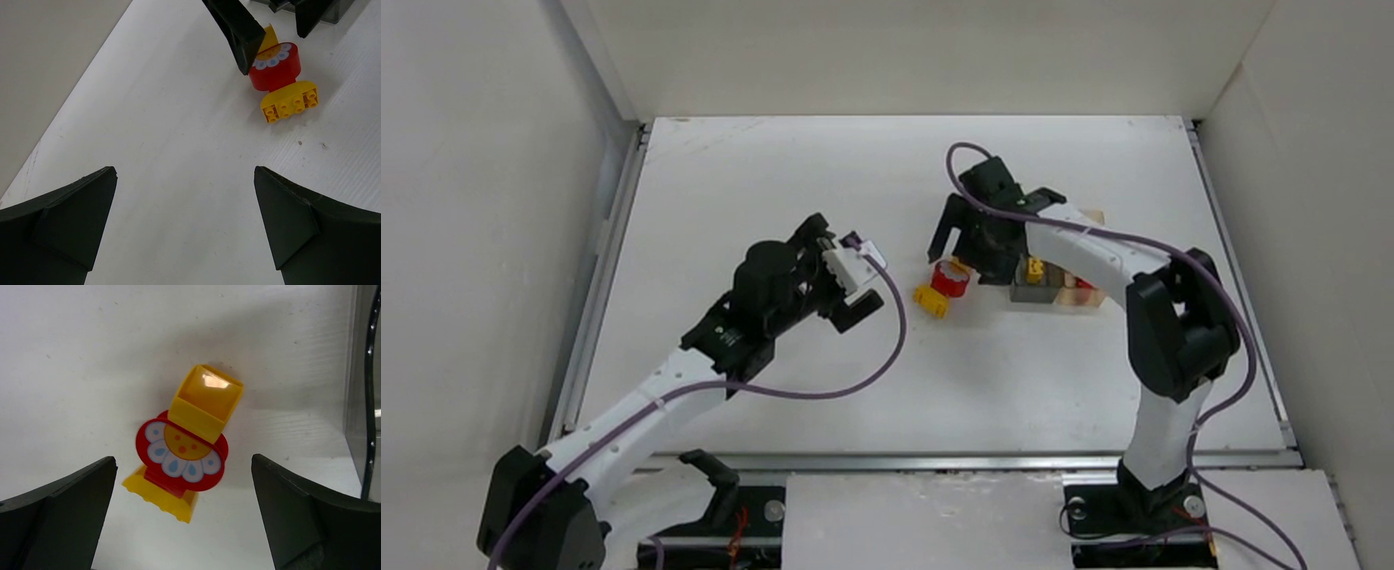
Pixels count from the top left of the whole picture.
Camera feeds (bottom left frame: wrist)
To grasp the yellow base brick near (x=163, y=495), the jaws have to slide left.
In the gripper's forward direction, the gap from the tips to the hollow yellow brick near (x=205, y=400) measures 0.6 in.
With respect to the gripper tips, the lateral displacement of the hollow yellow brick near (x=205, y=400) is 0.5 in right.
